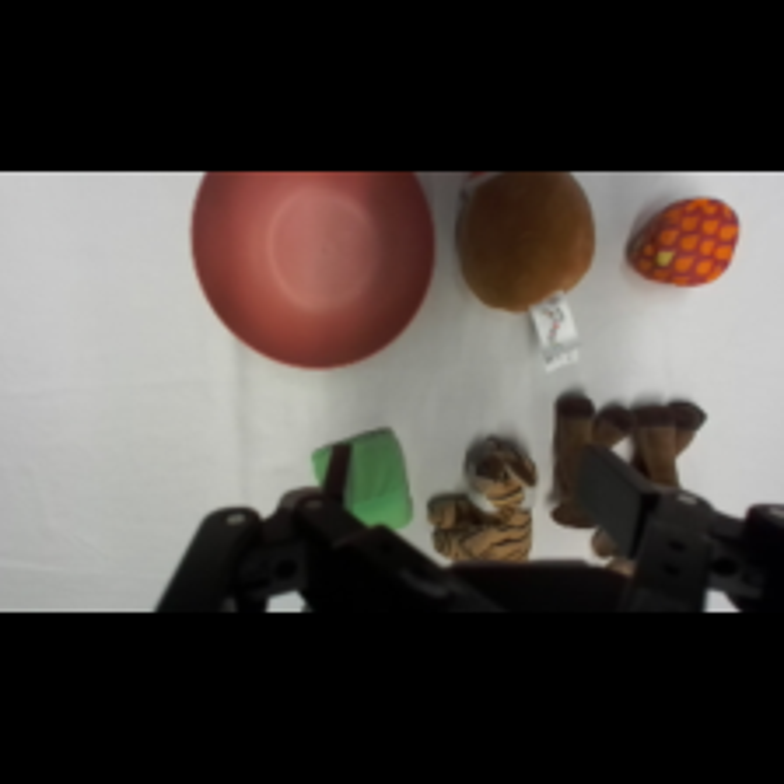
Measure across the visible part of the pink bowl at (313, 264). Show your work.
Actual span ≈ 17.1 cm
Edge pixels: (197, 271), (428, 271)
Span in the image = 428 − 197 = 231 px
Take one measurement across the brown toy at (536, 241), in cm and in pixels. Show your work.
Actual span ≈ 9.3 cm
Edge pixels: (456, 241), (593, 241)
Span in the image = 593 − 456 = 137 px
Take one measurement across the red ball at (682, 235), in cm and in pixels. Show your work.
Actual span ≈ 6.0 cm
Edge pixels: (682, 201), (682, 285)
Span in the image = 285 − 201 = 84 px
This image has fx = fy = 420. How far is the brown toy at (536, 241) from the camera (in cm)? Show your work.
Distance from the camera = focal length × actual span / span in the image = 420 × 9.3 / 137 = 28.5 cm
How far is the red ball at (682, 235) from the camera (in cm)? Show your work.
Distance from the camera = focal length × actual span / span in the image = 420 × 6.0 / 84 = 30.0 cm
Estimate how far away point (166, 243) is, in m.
0.360
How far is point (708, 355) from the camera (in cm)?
37.9
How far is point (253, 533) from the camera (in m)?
0.099
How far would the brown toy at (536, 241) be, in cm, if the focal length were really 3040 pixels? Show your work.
Distance from the camera = focal length × actual span / span in the image = 3040 × 9.3 / 137 = 206.4 cm
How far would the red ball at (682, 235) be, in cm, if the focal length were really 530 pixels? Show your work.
Distance from the camera = focal length × actual span / span in the image = 530 × 6.0 / 84 = 37.9 cm
